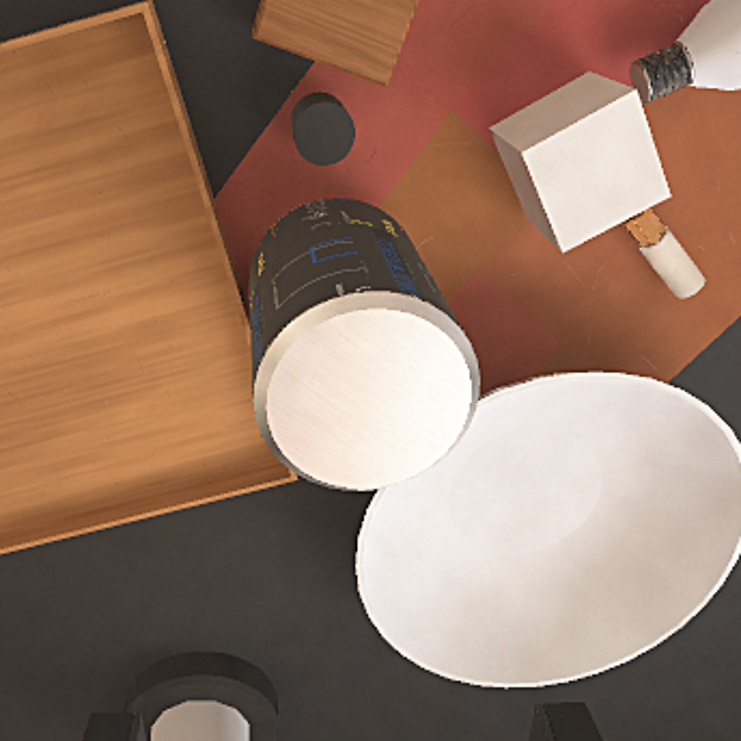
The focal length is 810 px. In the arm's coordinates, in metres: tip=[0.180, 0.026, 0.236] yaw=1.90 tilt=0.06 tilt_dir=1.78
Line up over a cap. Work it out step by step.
Cap: at (322, 128)
Going straight down, the gripper lands at: (288, 340)
Gap right in the picture: about 0.018 m
Gap up in the picture: about 0.046 m
Picture right, in the arm's axes = (cos(yaw), sin(yaw)) = (cos(1.90), sin(1.90)) = (-0.323, 0.946)
Picture up, in the arm's axes = (-sin(yaw), cos(yaw)) = (-0.946, -0.323)
Move = gap right * picture right + gap up * picture up = 0.018 * (-0.323, 0.946) + 0.046 * (-0.946, -0.323) = (-0.049, 0.002) m
New position = tip + move = (0.180, 0.026) + (-0.049, 0.002) = (0.131, 0.028) m
Distance to move = sqrt((-0.049)^2 + 0.002^2) = 0.049 m
Lined up before the move (within 0.02 m)? 0.049 >= 0.02, so no
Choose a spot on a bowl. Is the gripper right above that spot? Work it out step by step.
Bowl: at (558, 530)
Going straight down, the gripper lands at: (288, 340)
Gap right in the picture: about 0.146 m
Gap up in the picture: about -0.168 m
Picture right, in the arm's axes = (cos(yaw), sin(yaw)) = (cos(1.90), sin(1.90)) = (-0.323, 0.946)
Picture up, in the arm's axes = (-sin(yaw), cos(yaw)) = (-0.946, -0.323)
Move = gap right * picture right + gap up * picture up = 0.146 * (-0.323, 0.946) + (-0.168) * (-0.946, -0.323) = (0.112, 0.192) m
New position = tip + move = (0.180, 0.026) + (0.112, 0.192) = (0.292, 0.218) m
Distance to move = sqrt(0.112^2 + 0.192^2) = 0.222 m
Lined up (within 0.02 m)? 0.222 >= 0.02, so no
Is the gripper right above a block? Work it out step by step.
Block: at (334, 11)
Going straight down, the gripper lands at: (288, 340)
Gap right in the picture: about 0.022 m
Gap up in the picture: about 0.084 m
Picture right, in the arm's axes = (cos(yaw), sin(yaw)) = (cos(1.90), sin(1.90)) = (-0.323, 0.946)
Picture up, in the arm's axes = (-sin(yaw), cos(yaw)) = (-0.946, -0.323)
Move = gap right * picture right + gap up * picture up = 0.022 * (-0.323, 0.946) + 0.084 * (-0.946, -0.323) = (-0.087, -0.006) m
New position = tip + move = (0.180, 0.026) + (-0.087, -0.006) = (0.093, 0.020) m
Distance to move = sqrt((-0.087)^2 + (-0.006)^2) = 0.087 m
Lined up (within 0.02 m)? 0.087 >= 0.02, so no
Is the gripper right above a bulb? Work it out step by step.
Bulb: at (720, 46)
Going straight down, the gripper lands at: (288, 340)
Gap right in the picture: about 0.161 m
Gap up in the picture: about 0.072 m
Picture right, in the arm's axes = (cos(yaw), sin(yaw)) = (cos(1.90), sin(1.90)) = (-0.323, 0.946)
Picture up, in the arm's axes = (-sin(yaw), cos(yaw)) = (-0.946, -0.323)
Move = gap right * picture right + gap up * picture up = 0.161 * (-0.323, 0.946) + 0.072 * (-0.946, -0.323) = (-0.120, 0.129) m
New position = tip + move = (0.180, 0.026) + (-0.120, 0.129) = (0.060, 0.155) m
Distance to move = sqrt((-0.120)^2 + 0.129^2) = 0.176 m
Lined up (within 0.02 m)? 0.176 >= 0.02, so no
